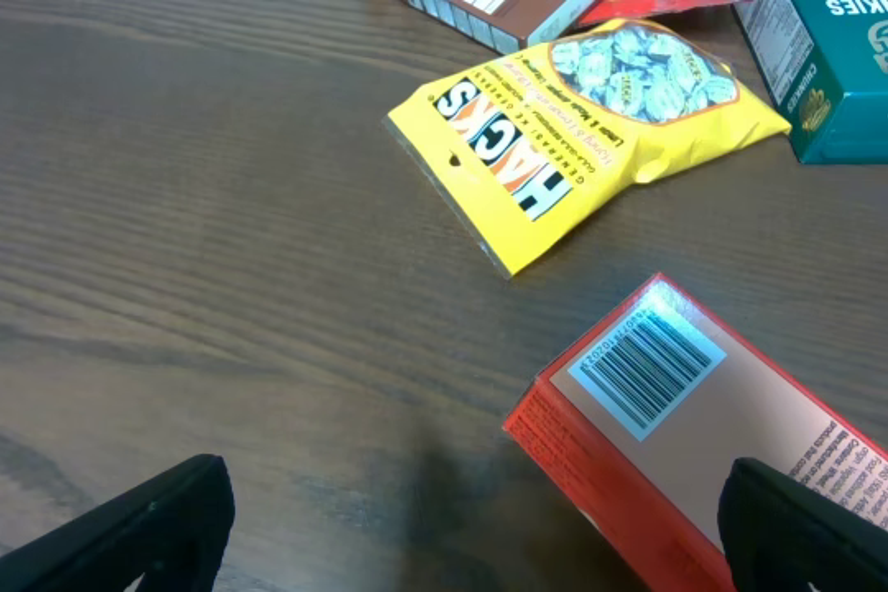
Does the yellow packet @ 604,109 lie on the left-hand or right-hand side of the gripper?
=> The yellow packet @ 604,109? right.
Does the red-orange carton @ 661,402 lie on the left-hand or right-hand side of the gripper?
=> The red-orange carton @ 661,402? right.
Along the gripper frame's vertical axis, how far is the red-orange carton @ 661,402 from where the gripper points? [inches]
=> The gripper should go 0.9 in down.
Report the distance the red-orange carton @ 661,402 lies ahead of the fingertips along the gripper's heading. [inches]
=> It's 2.1 in.
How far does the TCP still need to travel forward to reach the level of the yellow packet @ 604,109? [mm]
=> Roughly 184 mm.
